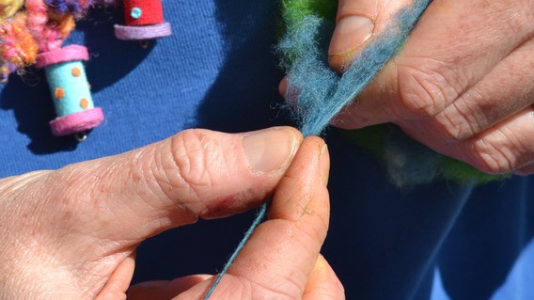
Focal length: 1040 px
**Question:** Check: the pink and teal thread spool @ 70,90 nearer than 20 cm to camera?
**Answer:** No

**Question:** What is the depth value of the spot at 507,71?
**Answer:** 27.5 cm

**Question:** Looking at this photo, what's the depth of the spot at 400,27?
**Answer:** 27.5 cm

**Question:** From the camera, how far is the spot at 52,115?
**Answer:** 29.9 cm

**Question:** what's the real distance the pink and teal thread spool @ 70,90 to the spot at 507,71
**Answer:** 12.0 cm

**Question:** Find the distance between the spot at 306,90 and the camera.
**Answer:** 28.4 cm

